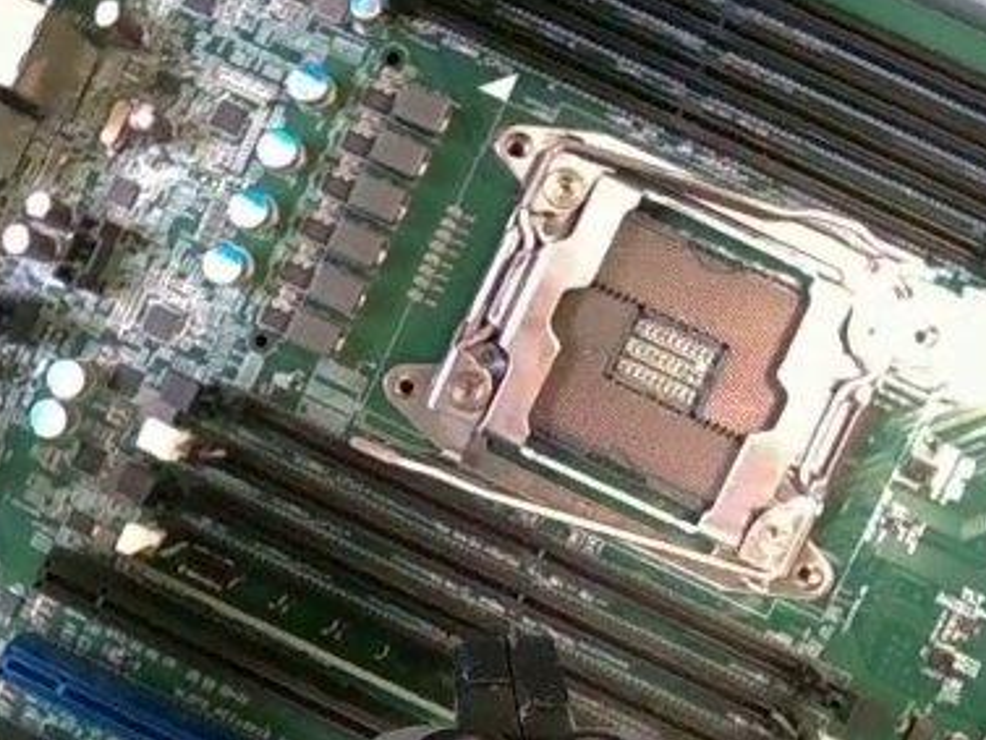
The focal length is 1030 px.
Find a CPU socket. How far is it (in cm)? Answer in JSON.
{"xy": [668, 370], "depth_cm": 21.4}
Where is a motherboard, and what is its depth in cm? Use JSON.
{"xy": [252, 239], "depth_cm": 21.9}
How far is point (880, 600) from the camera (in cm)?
21.3
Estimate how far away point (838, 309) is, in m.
0.21
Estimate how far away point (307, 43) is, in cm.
21.8
